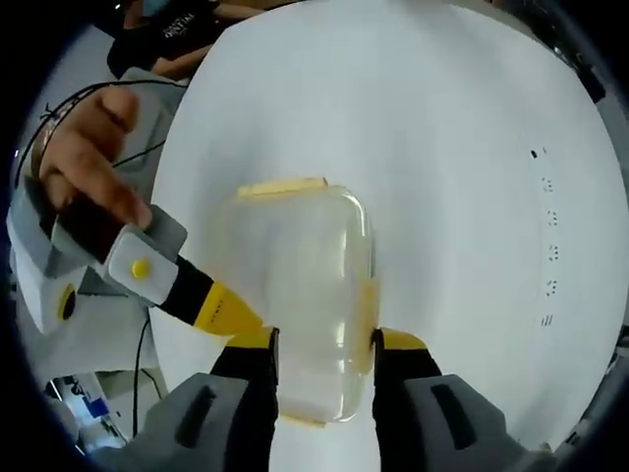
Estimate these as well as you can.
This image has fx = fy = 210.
The worktop seen at column 472, row 177 has a depth from the camera of 16.6 centimeters.
The scene depth at the surface at column 464, row 112 is 17.0 centimeters.
The surface at column 465, row 373 has a depth from the camera of 14.9 centimeters.
The vector from the container seen at column 300, row 295 to the worktop seen at column 472, row 177 has a length of 20.9 centimeters.
The surface at column 240, row 124 appears at a camera distance of 23.4 centimeters.
The distance from the camera to the surface at column 346, row 168 is 19.6 centimeters.
The surface at column 464, row 112 and the surface at column 465, row 373 are 29.6 centimeters apart.
